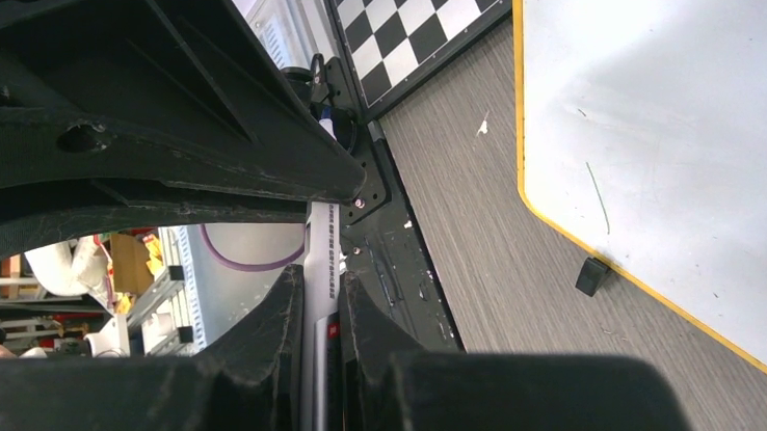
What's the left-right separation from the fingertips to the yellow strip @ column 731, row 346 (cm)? Around 22.7 cm right.
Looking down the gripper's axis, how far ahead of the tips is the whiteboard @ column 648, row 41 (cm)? Estimated 8.6 cm.
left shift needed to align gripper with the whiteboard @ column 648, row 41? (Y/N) N.
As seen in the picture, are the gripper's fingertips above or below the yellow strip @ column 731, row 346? In the picture, the gripper's fingertips are above the yellow strip @ column 731, row 346.
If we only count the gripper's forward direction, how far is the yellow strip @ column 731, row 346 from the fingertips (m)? Around 0.024 m to go.
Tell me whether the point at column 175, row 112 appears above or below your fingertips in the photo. In the photo, the point at column 175, row 112 is above the fingertips.
